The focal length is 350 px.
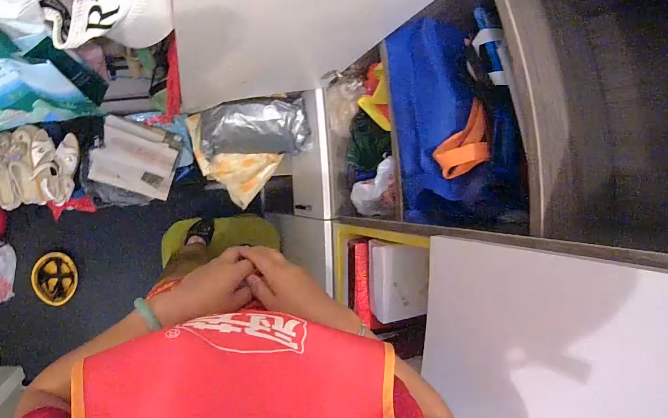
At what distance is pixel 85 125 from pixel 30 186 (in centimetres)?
27.2

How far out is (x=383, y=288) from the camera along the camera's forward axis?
0.725 m

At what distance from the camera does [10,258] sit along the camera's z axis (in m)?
1.136

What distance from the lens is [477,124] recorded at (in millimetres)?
502

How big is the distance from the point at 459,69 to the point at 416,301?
1.590 ft

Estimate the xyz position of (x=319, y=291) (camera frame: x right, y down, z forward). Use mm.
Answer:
(-16, 99, 415)

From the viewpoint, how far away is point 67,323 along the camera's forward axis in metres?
1.335

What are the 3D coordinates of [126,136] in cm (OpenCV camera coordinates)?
(-63.9, -23.6, 93.3)

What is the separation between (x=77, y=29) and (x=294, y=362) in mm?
397

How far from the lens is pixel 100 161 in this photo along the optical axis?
0.904 meters

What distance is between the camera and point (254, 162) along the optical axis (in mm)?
1087

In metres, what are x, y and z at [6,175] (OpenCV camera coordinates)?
(-1.004, -0.118, 0.724)

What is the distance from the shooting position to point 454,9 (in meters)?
0.505

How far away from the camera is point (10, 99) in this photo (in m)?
0.343

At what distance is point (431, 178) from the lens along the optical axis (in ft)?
1.846
